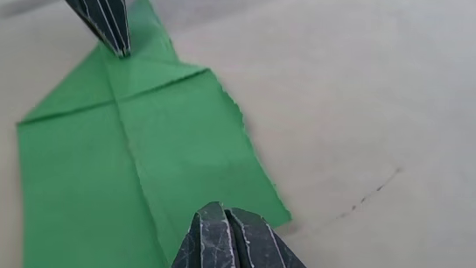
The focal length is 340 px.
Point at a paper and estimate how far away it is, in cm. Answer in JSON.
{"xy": [137, 141], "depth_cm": 12.9}
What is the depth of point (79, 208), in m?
0.12
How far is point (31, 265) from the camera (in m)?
0.11
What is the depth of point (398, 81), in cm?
12.9
